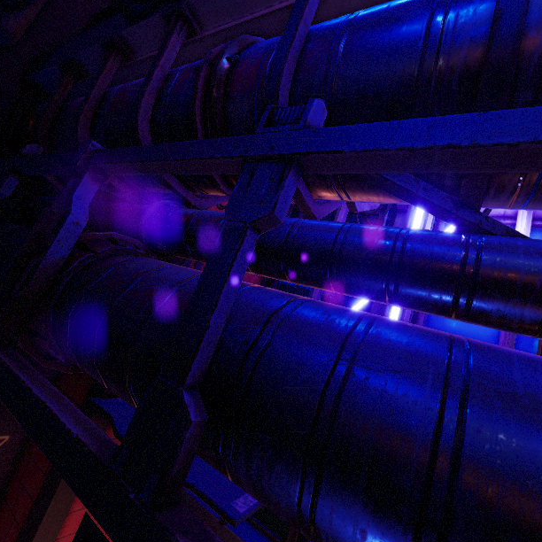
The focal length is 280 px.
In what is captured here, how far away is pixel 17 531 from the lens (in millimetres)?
6155

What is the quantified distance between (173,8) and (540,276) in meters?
4.75

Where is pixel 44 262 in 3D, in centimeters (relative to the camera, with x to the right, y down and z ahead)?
(-218, -8, 276)

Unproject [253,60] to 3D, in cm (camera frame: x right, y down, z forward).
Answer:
(-17, -206, 275)

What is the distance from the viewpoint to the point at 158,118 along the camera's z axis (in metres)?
3.48

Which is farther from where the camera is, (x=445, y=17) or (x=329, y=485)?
(x=445, y=17)

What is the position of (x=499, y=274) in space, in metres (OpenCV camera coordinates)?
(1.52, 0.02, 1.87)

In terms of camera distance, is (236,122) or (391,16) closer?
(391,16)

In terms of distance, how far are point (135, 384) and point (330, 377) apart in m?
1.49

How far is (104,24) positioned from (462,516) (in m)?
7.16

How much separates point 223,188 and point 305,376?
2715mm

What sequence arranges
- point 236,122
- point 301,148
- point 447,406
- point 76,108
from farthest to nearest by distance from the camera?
point 76,108 > point 236,122 > point 301,148 > point 447,406

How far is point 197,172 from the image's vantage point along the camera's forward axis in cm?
239

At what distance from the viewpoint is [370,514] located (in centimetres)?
119

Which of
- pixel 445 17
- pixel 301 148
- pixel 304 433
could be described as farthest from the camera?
pixel 445 17

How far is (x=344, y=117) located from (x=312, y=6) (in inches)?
43.5

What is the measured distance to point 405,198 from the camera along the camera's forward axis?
7.16 feet

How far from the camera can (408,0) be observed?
2.12 m

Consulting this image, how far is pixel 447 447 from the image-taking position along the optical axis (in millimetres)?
1116

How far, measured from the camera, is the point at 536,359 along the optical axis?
1.40 meters

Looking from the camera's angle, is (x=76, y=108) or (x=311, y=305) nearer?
(x=311, y=305)

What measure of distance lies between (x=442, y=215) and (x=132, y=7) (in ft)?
15.6

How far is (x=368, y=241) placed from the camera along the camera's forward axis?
93.5 inches
